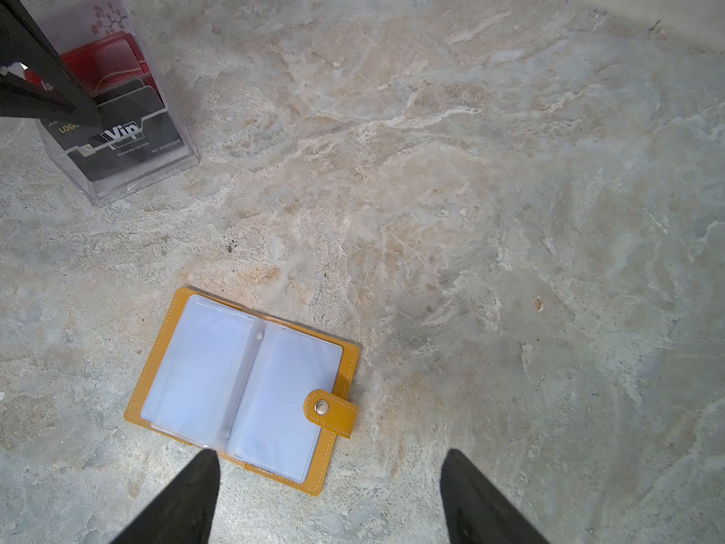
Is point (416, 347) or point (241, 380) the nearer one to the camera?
point (241, 380)

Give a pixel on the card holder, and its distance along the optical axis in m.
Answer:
(243, 391), 0.217 m

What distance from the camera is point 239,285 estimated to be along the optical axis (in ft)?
0.823

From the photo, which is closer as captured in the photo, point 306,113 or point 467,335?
point 467,335

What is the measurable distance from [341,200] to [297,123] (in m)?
0.091

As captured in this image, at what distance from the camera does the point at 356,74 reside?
0.326m

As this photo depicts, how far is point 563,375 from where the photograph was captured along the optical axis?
25.2cm

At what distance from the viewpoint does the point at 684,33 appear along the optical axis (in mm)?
371

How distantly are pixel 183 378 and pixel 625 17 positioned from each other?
53.4 cm

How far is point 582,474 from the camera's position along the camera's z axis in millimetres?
231

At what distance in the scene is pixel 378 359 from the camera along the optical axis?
0.243m

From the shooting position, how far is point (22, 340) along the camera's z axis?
221 millimetres

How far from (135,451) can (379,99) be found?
0.361 metres

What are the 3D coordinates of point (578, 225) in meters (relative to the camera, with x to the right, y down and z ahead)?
(0.182, -0.035, 0.291)

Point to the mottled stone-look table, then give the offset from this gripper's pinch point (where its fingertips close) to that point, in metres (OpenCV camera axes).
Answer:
[492, 212], offset (0.125, -0.104, 0.200)

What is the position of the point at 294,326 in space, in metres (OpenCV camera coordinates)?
(-0.057, 0.042, 0.241)

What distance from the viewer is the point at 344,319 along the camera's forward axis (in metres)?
0.250

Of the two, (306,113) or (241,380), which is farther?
(306,113)

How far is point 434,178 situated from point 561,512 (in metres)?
0.258
